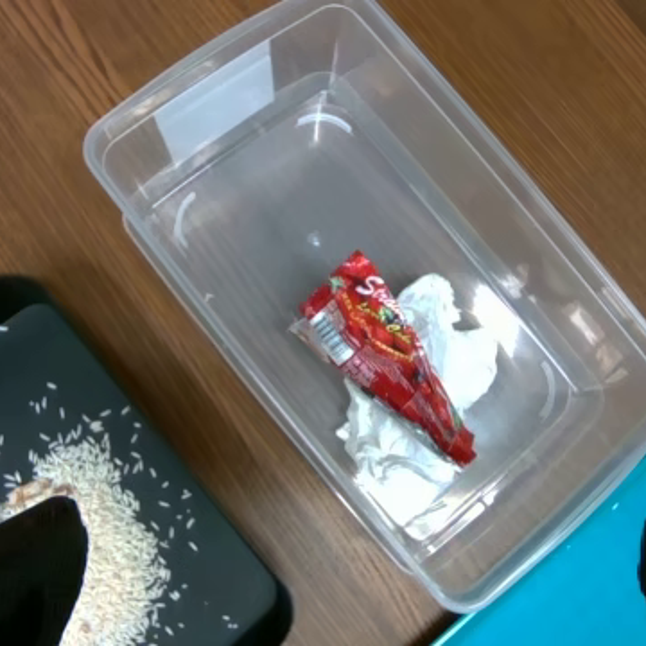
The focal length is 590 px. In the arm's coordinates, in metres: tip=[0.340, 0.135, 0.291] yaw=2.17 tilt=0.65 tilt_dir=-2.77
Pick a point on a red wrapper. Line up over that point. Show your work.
Red wrapper: at (361, 334)
Spot straight below the gripper: (286, 453)
Error right in the image ≈ 0.039 m
Error up in the image ≈ 0.071 m
Image right, in the arm's axes = (cos(yaw), sin(yaw)) = (cos(2.17), sin(2.17)) = (-0.564, 0.826)
Image up, in the arm's axes = (-sin(yaw), cos(yaw)) = (-0.826, -0.564)
Move = error right * image right + error up * image up = 0.039 * (-0.564, 0.826) + 0.071 * (-0.826, -0.564) = (-0.081, -0.008) m
Target = tip + move = (0.340, 0.135) + (-0.081, -0.008) = (0.259, 0.127) m
Distance to move = sqrt((-0.081)^2 + (-0.008)^2) = 0.081 m
Lined up to begin with (within 0.02 m)? 0.081 >= 0.02, so no
